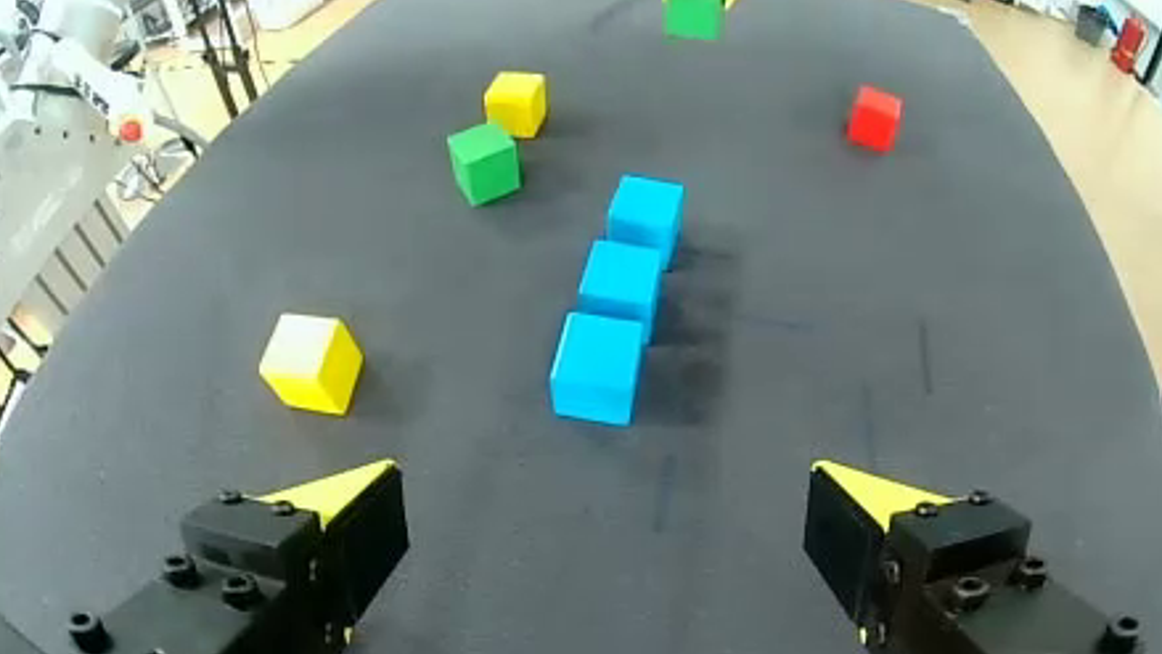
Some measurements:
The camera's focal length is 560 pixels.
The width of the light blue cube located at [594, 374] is 3.0cm.
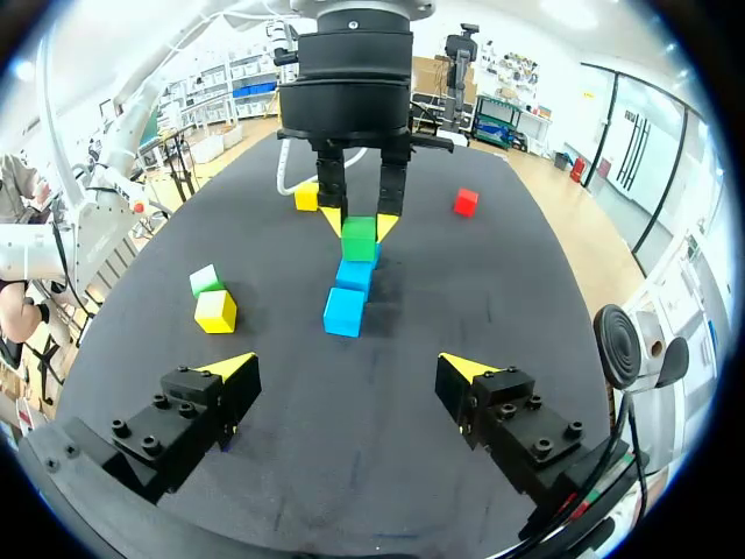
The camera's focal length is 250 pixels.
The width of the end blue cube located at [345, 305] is 3.0cm.
